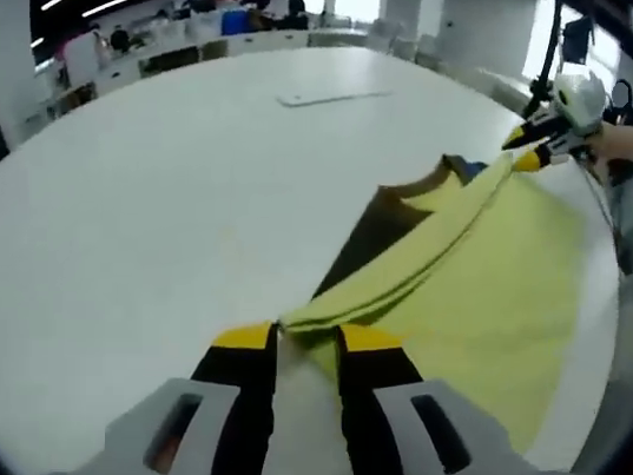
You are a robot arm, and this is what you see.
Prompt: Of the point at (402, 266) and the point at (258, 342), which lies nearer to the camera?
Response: the point at (258, 342)

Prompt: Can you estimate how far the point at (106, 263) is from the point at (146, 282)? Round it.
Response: 2 inches

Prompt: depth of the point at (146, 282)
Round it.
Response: 6 inches

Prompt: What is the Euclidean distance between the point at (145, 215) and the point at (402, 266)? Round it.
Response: 8 inches

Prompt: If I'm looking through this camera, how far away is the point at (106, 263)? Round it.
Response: 6 inches

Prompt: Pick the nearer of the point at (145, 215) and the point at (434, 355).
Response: the point at (434, 355)

